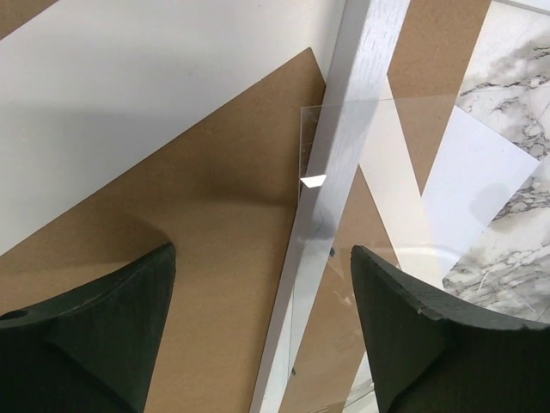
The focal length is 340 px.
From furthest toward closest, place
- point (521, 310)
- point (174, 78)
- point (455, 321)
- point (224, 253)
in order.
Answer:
point (521, 310) > point (224, 253) > point (174, 78) > point (455, 321)

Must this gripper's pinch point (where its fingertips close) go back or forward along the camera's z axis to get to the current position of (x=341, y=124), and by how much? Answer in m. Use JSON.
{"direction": "back", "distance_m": 0.021}

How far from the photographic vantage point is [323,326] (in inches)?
8.92

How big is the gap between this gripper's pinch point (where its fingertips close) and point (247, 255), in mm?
22

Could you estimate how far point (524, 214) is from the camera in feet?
0.769

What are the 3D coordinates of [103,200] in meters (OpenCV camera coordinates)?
(-0.067, -0.004, 0.129)

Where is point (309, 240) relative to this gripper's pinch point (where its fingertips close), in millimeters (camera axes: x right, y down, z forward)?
(22, -5, 13)

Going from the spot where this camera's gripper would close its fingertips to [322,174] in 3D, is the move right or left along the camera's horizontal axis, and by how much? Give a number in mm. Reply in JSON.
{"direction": "right", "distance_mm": 25}

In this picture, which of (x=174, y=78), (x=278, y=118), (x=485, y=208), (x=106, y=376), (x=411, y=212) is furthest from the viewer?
(x=485, y=208)

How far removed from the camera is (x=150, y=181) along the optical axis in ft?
0.429

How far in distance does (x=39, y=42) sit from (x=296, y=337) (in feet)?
0.623

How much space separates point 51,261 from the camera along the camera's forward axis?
0.136 meters

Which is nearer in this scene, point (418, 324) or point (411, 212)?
point (418, 324)

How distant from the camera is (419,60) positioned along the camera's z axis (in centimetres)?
14.1

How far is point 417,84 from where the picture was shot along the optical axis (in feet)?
0.480

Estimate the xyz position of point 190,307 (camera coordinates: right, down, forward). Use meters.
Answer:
(-0.046, 0.051, 0.176)

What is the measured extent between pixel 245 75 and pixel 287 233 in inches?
3.12

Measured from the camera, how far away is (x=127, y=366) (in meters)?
0.101

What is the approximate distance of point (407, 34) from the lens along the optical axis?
0.132 metres

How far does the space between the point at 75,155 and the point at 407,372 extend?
12.5 cm

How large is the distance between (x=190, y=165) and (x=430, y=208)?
14.0 centimetres

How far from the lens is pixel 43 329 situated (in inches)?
2.57

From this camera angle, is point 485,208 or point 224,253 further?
point 485,208

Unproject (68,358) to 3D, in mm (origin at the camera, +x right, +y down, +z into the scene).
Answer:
(-46, 32, 73)

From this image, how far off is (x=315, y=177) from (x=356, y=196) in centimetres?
3.4

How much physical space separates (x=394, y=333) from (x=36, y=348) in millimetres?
86

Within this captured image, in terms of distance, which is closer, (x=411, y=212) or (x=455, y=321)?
(x=455, y=321)
